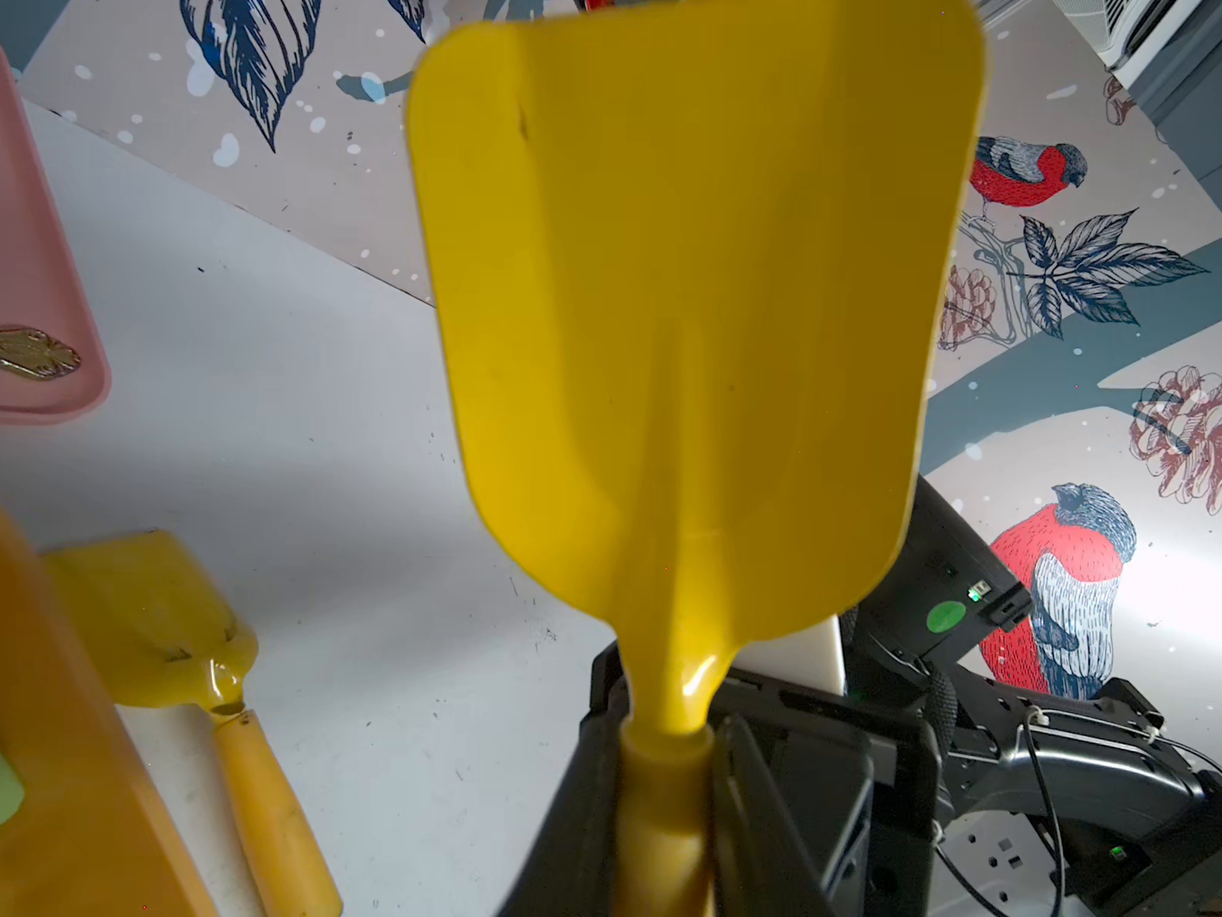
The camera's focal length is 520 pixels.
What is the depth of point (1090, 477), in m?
0.675
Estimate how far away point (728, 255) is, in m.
0.068
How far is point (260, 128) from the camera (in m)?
0.440
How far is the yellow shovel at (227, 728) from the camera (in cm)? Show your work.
Real span: about 17.8 cm
Opposite edges: (96, 543), (328, 869)
Span in the image = sqrt((328 - 96)^2 + (869 - 543)^2) = 400 px
Depth = focal length * real span / span in the image = 520 * 17.8 / 400 = 23.1 cm
